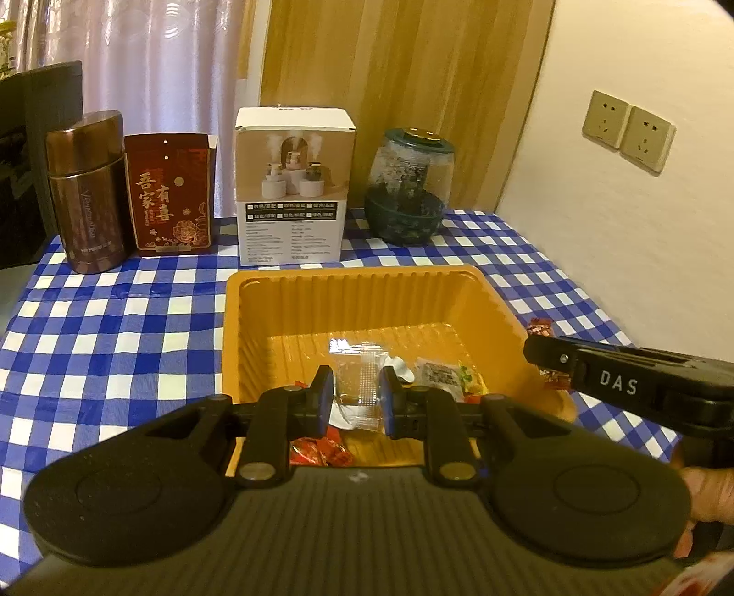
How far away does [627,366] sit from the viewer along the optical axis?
112mm

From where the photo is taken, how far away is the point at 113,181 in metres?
0.326

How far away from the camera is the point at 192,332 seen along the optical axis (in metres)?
0.326

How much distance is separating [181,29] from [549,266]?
1327 millimetres

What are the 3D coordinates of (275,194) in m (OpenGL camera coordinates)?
(-0.094, 0.110, -0.377)

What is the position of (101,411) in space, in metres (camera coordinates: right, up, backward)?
(-0.228, -0.108, -0.227)

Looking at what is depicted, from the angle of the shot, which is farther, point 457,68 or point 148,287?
point 457,68

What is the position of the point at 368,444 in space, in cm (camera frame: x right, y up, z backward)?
(0.9, -12.7, -26.2)

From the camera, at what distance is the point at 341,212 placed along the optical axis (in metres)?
0.413

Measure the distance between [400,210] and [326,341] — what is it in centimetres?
22.9

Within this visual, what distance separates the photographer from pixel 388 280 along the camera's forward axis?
13.93 inches

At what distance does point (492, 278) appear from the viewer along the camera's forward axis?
1.622ft

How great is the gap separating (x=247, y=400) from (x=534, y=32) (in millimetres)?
738

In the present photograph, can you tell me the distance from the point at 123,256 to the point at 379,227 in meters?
0.373

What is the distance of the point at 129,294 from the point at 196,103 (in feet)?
3.335

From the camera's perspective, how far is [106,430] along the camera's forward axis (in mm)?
216

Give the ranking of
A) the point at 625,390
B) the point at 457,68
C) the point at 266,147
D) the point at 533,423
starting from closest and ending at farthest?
the point at 533,423 < the point at 625,390 < the point at 266,147 < the point at 457,68

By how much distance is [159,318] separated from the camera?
32.9cm

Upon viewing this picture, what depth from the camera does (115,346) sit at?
0.285 meters

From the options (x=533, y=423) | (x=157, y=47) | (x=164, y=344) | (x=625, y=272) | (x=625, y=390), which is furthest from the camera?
(x=157, y=47)

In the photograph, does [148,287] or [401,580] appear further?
[148,287]

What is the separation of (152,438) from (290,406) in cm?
4.1

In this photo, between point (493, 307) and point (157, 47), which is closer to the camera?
point (493, 307)
